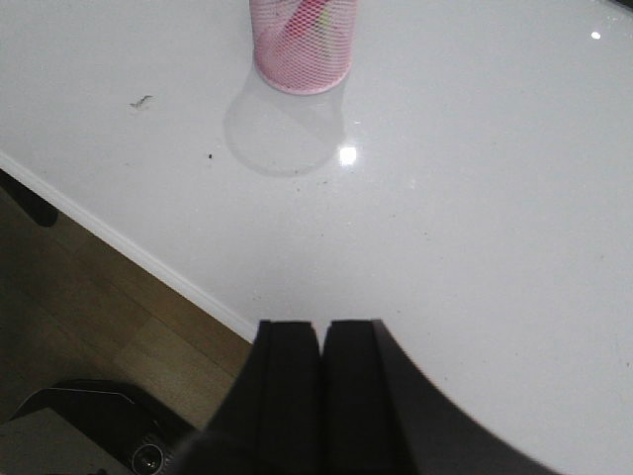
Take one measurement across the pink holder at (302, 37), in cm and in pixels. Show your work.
Physical span ≈ 7.3 cm
Edge pixels: (254, 47), (350, 47)
Apparent span = 350 - 254 = 96 px
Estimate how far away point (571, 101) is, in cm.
39.8
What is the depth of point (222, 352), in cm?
106.2
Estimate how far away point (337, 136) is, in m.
0.376
